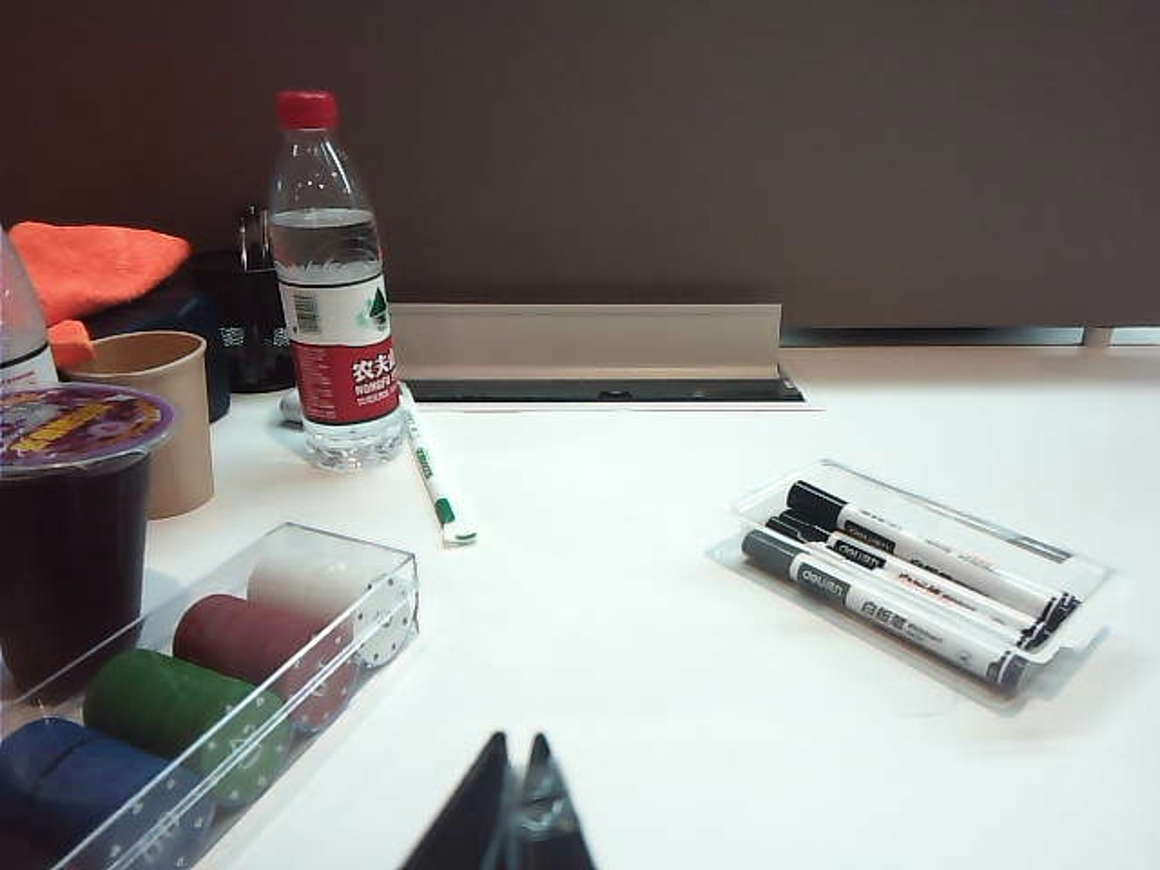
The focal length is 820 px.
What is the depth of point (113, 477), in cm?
31.8
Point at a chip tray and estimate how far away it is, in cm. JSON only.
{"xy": [220, 696], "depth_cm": 29.2}
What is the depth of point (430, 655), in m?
0.370
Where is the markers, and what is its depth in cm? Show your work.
Location: (907, 577)
Edge pixels: (781, 514), (1041, 639)
Apparent size = sqrt((1041 - 781)^2 + (639 - 514)^2) = 288 px
Physical size ≈ 13.4 cm
Depth = focal length * physical size / apparent size = 820 * 13.4 / 288 = 38.2 cm
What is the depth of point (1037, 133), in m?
0.679
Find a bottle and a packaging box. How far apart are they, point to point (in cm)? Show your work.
Bottle: pixel (336, 292), depth ≈ 48.2 cm
Packaging box: pixel (1086, 584), depth ≈ 37.9 cm
Offset across the image ≈ 40.6 cm
Depth offset = 48.2 - 37.9 = 10.3 cm
Distance = sqrt(offset across the image^2 + depth offset^2) = sqrt(40.6^2 + 10.3^2) = 41.9 cm
